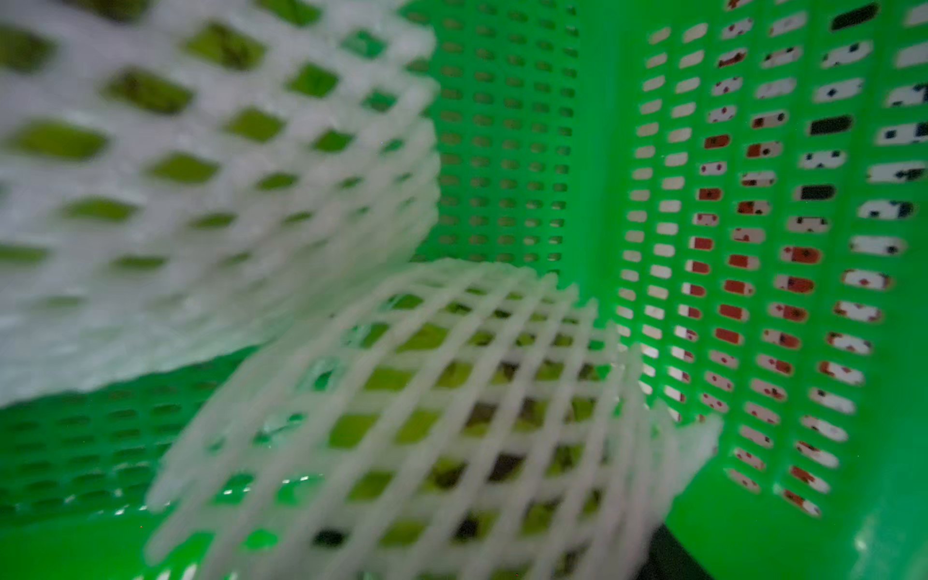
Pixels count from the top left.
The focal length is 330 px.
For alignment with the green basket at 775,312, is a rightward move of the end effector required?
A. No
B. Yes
B
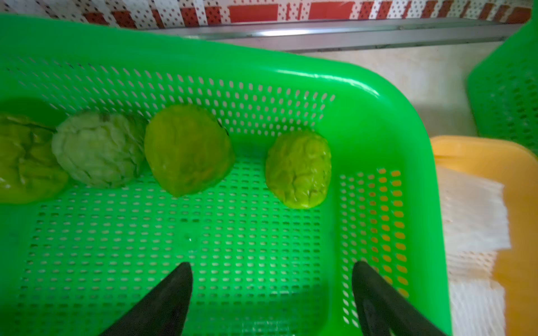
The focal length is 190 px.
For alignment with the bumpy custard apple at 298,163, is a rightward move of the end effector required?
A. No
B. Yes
B
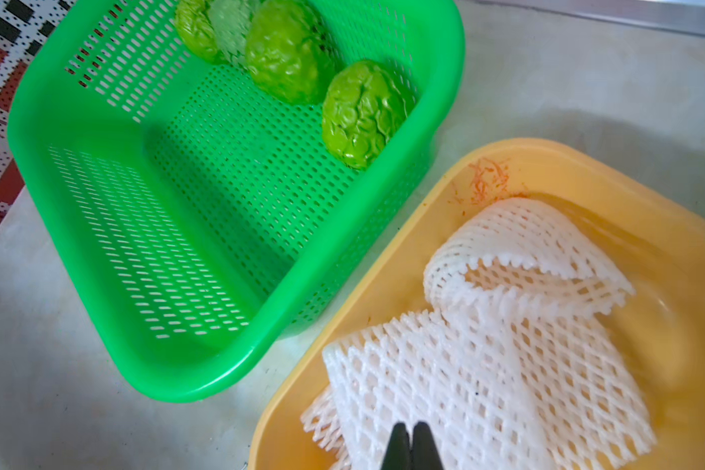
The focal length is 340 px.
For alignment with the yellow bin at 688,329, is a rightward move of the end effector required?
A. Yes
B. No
A
